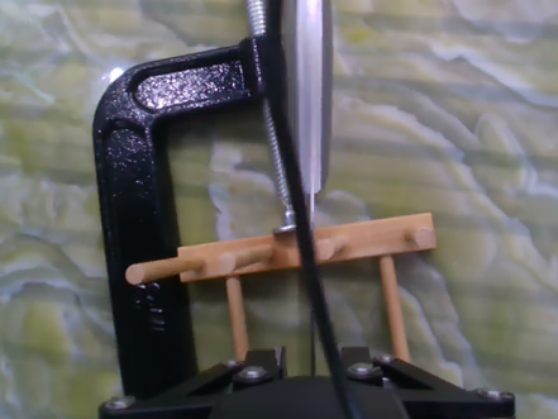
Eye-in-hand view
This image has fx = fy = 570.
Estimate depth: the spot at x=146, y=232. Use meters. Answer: 0.359 m.
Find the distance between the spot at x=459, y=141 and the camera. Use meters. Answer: 0.340 m.
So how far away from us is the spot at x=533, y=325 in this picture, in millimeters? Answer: 327 mm.
